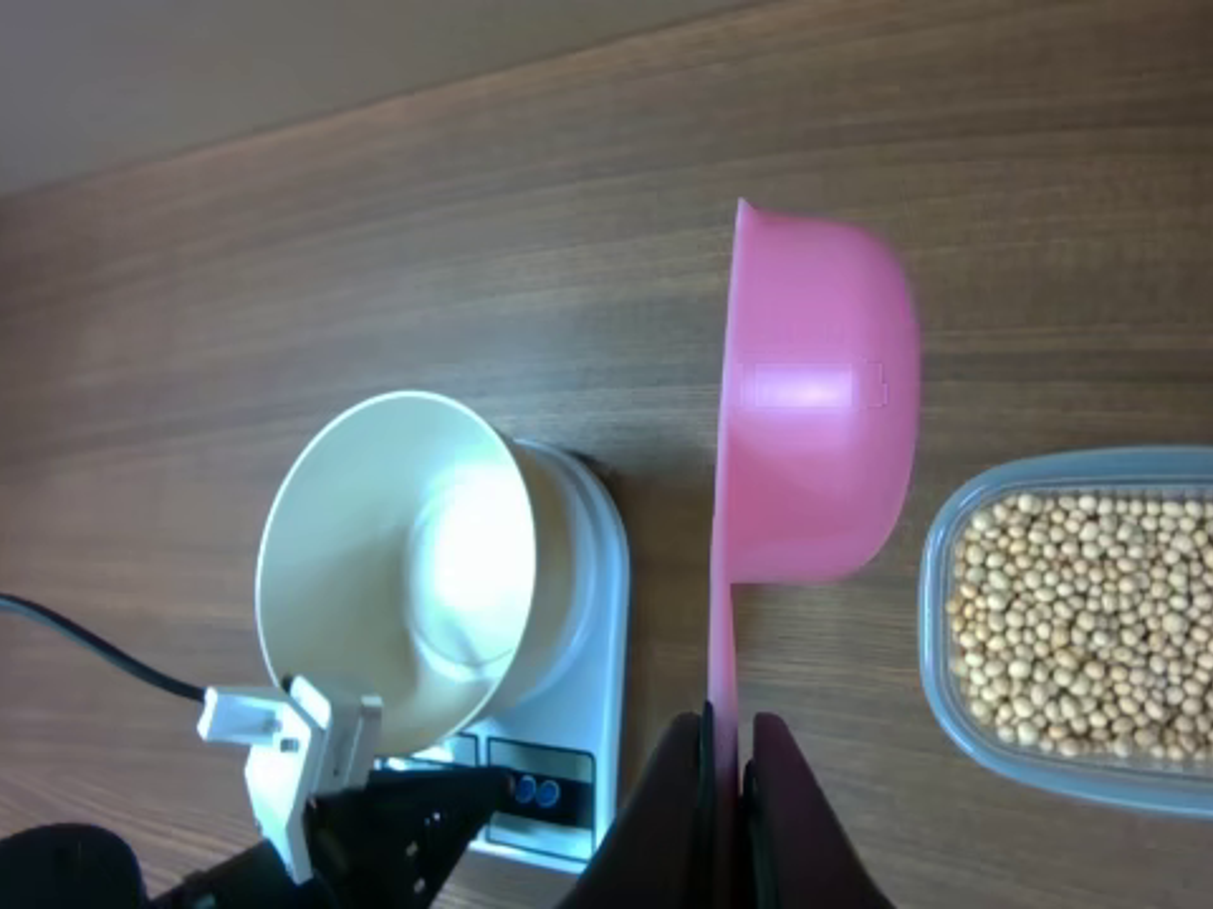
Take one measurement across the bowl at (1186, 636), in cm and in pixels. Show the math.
Actual span ≈ 12.2 cm
Edge pixels: (1186, 448), (1186, 814)
Span in the image = 814 − 448 = 366 px
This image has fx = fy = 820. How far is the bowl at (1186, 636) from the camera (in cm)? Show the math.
Distance from the camera = focal length × actual span ÷ span in the image = 820 × 12.2 ÷ 366 = 27.3 cm
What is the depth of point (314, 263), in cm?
58.7
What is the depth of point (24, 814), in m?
0.60
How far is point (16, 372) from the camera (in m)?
0.71
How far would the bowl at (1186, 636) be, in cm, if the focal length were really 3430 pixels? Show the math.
Distance from the camera = focal length × actual span ÷ span in the image = 3430 × 12.2 ÷ 366 = 114.3 cm
